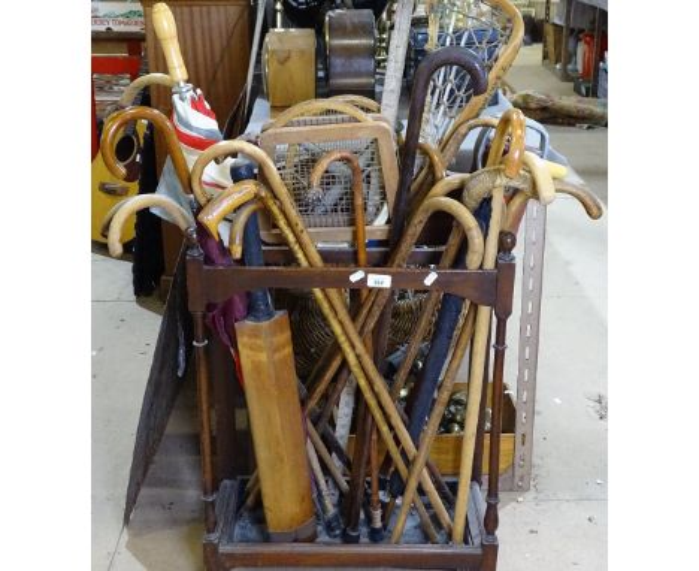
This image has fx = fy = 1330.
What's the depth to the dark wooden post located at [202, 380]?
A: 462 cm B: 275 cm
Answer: B: 275 cm
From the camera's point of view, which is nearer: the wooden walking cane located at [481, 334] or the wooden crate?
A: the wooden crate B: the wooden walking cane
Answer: B: the wooden walking cane
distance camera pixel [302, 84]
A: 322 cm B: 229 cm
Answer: A: 322 cm
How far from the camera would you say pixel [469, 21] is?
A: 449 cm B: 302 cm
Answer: B: 302 cm
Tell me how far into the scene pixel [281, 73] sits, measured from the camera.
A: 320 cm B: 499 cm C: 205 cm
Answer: A: 320 cm
